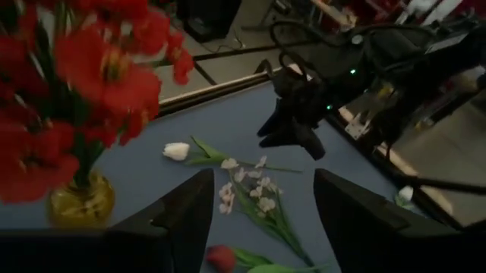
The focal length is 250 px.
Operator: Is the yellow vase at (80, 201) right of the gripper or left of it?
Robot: left
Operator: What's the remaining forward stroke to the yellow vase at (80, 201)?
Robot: 11.2 cm
